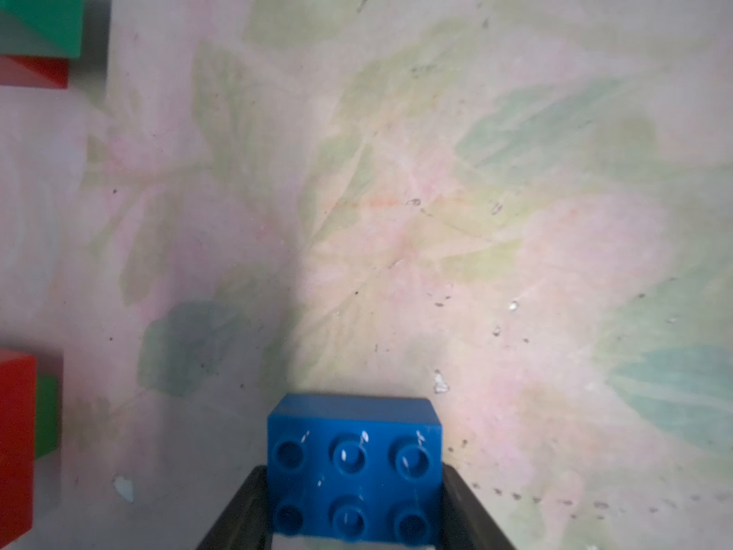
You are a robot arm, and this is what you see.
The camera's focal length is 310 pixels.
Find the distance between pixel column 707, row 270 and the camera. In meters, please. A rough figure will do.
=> 0.09
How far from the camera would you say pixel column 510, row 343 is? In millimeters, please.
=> 92
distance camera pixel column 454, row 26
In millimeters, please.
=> 94
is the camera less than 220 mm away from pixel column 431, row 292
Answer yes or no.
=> Yes
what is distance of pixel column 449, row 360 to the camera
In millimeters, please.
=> 95
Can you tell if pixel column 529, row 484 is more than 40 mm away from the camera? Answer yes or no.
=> Yes
